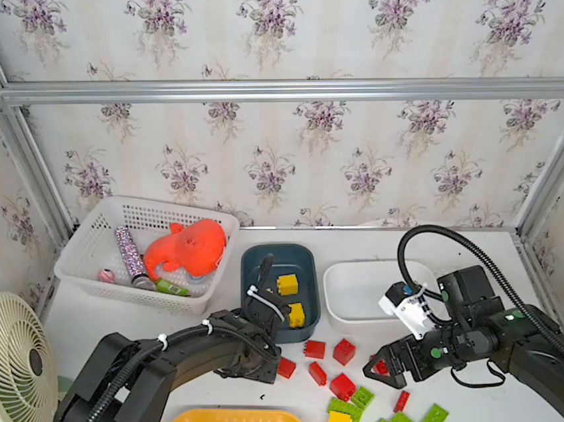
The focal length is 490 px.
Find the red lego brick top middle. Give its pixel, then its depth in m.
(343, 351), 0.977 m
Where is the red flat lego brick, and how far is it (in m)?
(315, 371), 0.962 m
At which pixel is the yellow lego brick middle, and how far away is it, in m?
(287, 283), 1.096 m
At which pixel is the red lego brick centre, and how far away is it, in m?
(342, 387), 0.938 m
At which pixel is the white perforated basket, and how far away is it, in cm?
(178, 257), 109.7 cm
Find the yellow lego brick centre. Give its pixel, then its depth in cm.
(337, 420), 90.2 cm
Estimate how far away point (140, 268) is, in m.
1.088
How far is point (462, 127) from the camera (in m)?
1.098
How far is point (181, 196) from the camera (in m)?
1.214
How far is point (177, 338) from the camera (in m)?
0.607
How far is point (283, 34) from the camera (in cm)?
95.8
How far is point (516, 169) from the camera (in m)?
1.174
